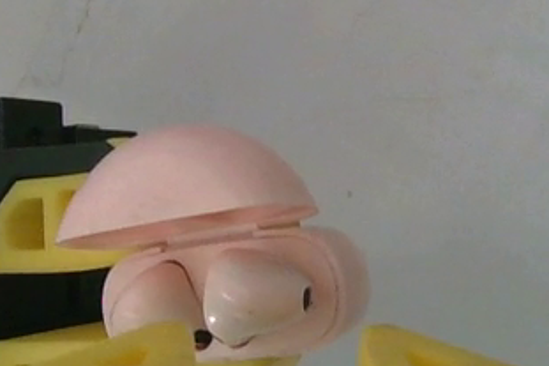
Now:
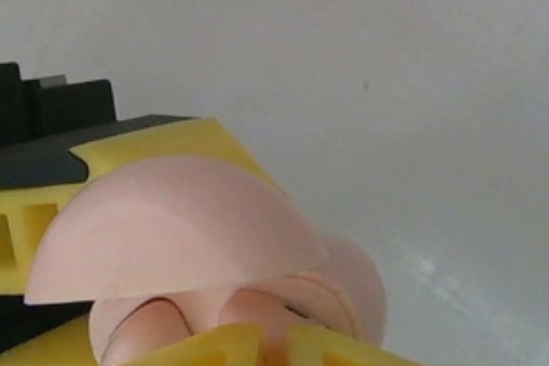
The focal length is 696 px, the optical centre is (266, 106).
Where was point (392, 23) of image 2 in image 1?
[377, 138]
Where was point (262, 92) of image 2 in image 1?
hidden
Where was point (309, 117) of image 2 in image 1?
hidden
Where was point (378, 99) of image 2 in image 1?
[360, 207]
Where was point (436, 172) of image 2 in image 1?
[410, 276]
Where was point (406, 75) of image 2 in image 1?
[387, 185]
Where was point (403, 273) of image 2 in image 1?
out of view
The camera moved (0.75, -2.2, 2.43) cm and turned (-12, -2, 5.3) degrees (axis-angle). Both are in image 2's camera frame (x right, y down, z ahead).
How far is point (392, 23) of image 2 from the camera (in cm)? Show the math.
Match in image 1: (377, 138)
Lens distortion: small
Corrected for the turn = (377, 138) rotated by (12, 2, -5.3) degrees = (400, -21)
Parallax in y = -21 - 23 = -44 px
Pixels from centre = -21 - 106 = -127 px
Depth = (focal length * move down - pixels from centre * move ahead) / parallax = (696 * (-2.2) - (-127) * 2.43) / (-44) = (-1531.2 - (-308.61)) / (-44) = -1222.59 / (-44) = 27.8 cm
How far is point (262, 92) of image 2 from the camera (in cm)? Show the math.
Match in image 1: hidden, so can't triangulate
Depth by eye ≈ 32.9 cm
